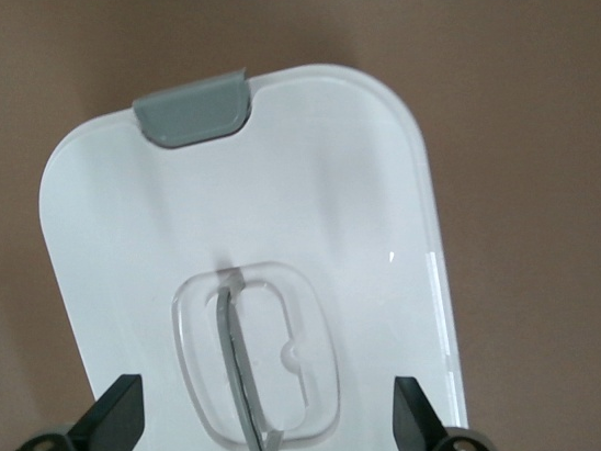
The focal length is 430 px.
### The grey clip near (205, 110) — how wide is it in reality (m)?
0.029 metres

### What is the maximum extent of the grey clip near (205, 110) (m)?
0.062 metres

